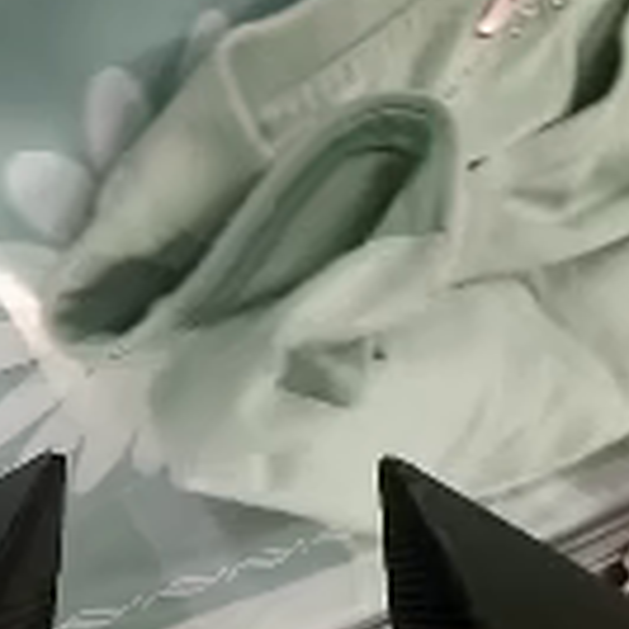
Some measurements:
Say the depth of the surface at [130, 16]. Around 20.2 cm.
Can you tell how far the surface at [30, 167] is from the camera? About 20.5 cm.
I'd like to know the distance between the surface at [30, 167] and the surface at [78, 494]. Estimated: 10.0 cm.
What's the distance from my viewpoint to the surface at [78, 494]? The camera is 27.6 cm from the surface at [78, 494].
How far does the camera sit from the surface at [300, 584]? The depth is 39.7 cm.
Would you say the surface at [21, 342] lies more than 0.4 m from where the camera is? No.
